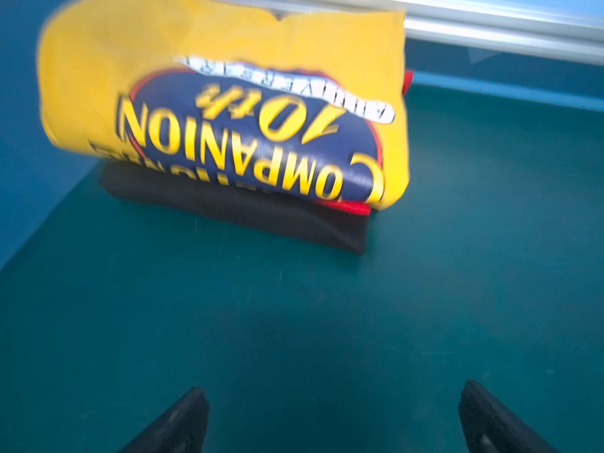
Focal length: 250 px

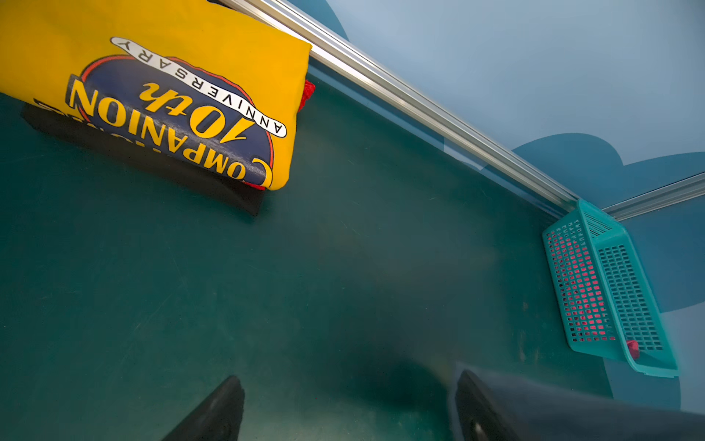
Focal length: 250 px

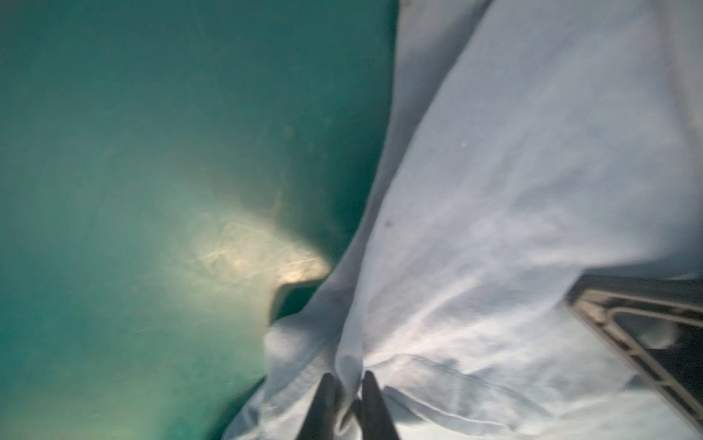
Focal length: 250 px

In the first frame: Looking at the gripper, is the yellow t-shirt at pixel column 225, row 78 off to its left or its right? Left
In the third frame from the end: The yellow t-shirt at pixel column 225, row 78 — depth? About 16.6 cm
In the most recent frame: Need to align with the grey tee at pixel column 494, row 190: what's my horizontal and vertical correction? Right 5.7 cm, up 5.9 cm
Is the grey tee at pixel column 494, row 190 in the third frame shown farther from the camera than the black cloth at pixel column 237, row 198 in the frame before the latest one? No
